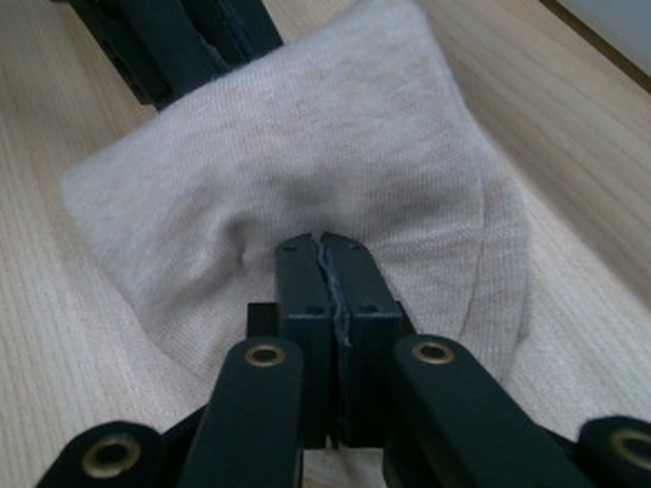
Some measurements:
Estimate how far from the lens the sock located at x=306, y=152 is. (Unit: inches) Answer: 3.6
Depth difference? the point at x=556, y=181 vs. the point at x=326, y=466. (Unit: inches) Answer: 1.6
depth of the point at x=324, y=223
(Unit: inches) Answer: 3.5
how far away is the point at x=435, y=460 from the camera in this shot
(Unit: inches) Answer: 2.1
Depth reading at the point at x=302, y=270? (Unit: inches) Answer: 3.1
